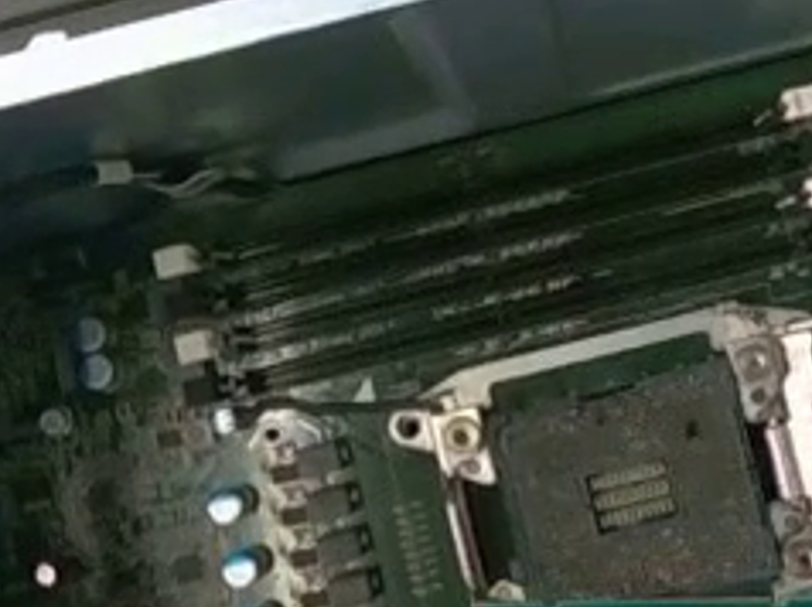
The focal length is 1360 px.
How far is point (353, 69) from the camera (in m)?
0.242
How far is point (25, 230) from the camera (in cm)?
30.0
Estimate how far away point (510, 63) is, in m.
0.266
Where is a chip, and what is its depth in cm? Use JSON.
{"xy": [629, 485], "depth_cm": 31.4}
